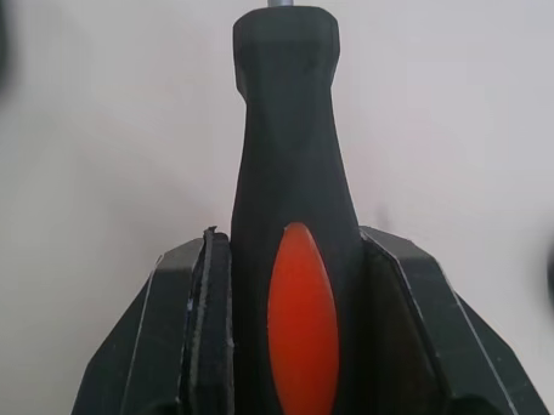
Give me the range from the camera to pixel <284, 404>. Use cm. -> Roughly 7.0 cm.
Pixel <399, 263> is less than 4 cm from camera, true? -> no
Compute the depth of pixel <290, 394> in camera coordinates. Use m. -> Estimated at 0.070 m.
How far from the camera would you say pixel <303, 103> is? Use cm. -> It's about 8.6 cm away.
